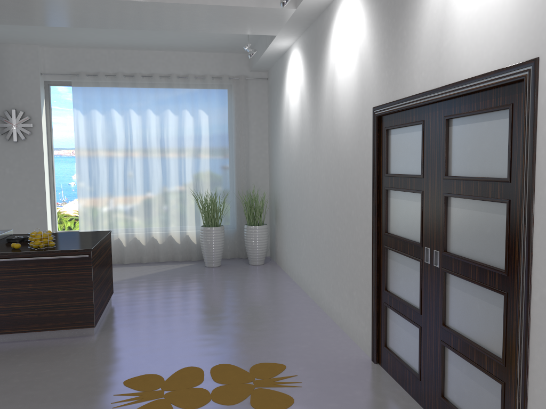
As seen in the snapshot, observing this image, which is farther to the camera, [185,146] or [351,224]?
[185,146]

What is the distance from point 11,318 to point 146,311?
1363mm

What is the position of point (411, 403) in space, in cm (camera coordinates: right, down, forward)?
(94, 135, 319)

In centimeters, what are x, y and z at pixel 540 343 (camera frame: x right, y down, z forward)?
(116, 60, 205)

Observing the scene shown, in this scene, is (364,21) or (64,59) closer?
(364,21)

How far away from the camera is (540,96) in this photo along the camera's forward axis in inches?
79.0

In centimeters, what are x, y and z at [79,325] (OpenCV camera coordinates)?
(-183, 115, 448)

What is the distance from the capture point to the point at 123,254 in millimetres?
7810

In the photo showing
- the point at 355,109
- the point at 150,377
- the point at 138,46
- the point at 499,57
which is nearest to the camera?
the point at 499,57

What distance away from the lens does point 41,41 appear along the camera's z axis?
23.2 feet

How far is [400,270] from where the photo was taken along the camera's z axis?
3435 mm

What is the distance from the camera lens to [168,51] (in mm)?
7774

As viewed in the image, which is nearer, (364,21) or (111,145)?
(364,21)

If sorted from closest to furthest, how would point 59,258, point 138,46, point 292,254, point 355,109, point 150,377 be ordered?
point 150,377
point 355,109
point 59,258
point 292,254
point 138,46

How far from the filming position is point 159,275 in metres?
7.05

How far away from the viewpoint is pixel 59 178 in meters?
7.73

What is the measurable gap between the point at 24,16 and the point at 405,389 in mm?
5085

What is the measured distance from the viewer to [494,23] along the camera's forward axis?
228 cm

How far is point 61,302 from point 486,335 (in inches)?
145

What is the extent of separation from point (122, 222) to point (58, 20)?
11.5 feet

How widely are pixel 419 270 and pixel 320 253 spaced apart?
219 cm

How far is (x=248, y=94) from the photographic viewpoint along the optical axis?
26.5 ft

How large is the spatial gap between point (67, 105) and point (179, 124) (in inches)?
71.4
